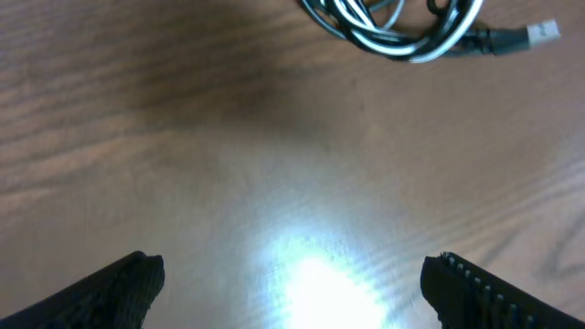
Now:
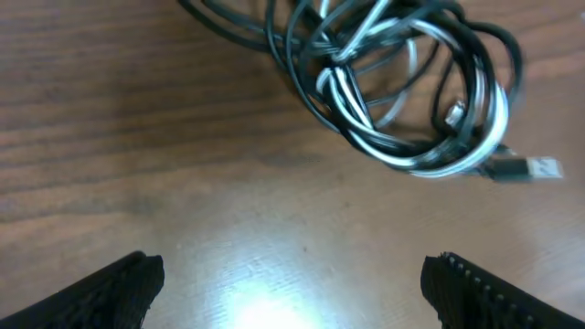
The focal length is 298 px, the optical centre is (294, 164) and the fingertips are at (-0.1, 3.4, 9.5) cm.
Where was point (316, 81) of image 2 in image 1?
out of view
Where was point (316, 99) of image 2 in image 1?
[322, 10]
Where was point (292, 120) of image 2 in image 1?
[303, 35]
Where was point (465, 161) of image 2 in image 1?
[454, 35]
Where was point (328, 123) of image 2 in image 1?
[335, 31]
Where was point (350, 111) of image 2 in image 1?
[352, 13]
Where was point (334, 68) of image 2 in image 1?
out of view
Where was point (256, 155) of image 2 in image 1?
[274, 71]
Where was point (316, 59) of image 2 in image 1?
out of view
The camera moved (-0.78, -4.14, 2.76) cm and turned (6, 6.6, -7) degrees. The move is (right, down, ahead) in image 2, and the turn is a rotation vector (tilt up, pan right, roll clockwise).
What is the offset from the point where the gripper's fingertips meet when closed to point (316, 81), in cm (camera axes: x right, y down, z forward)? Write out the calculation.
Same point in image 1: out of view, so can't triangulate
Depth by eye: about 18.2 cm
Right of the camera = (x - centre x) * depth / focal length = (316 - 294) * 18.2 / 298 = 1.3 cm
Down from the camera = (y - centre y) * depth / focal length = (81 - 164) * 18.2 / 298 = -5.1 cm
From the fingertips = (right, down, depth) - fingertips = (1.3, -5.1, 18.2) - (-0.1, 3.4, 9.5) = (1.4, -8.5, 8.7) cm
Between the fingers? no
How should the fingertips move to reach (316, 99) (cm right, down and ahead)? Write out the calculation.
Same point in image 1: (322, 10)
Lens distortion: small
Without the rotation = (322, 10) rotated by (-6, -6.6, 7) degrees = (303, 51)
Disparity in y = 51 - 99 = -48 px
Pixels from centre = 51 - 164 = -113 px
Depth = (focal length * move down - pixels from centre * move ahead) / disparity = (298 * (-4.14) - (-113) * 2.76) / (-48) = (-1233.72 - (-311.88)) / (-48) = -921.84 / (-48) = 19.2 cm
Right of the camera = (x - centre x) * depth / focal length = (316 - 294) * 19.2 / 298 = 1.4 cm
Down from the camera = (y - centre y) * depth / focal length = (99 - 164) * 19.2 / 298 = -4.2 cm
From the fingertips = (right, down, depth) - fingertips = (1.4, -4.2, 19.2) - (-0.1, 3.4, 9.5) = (1.5, -7.6, 9.7) cm
Between the fingers? no
